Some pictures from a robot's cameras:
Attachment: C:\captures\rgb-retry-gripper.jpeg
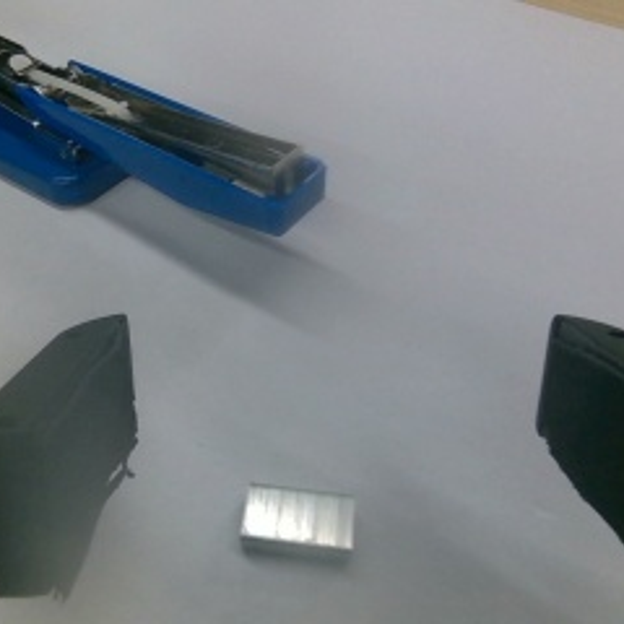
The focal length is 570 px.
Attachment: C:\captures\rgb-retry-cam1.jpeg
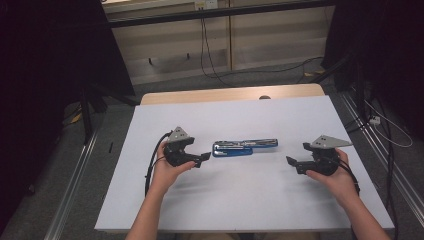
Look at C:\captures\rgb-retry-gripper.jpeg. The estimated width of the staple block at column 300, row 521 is 1.3 cm.
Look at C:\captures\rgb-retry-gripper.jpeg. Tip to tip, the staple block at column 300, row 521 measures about 2.4 cm.
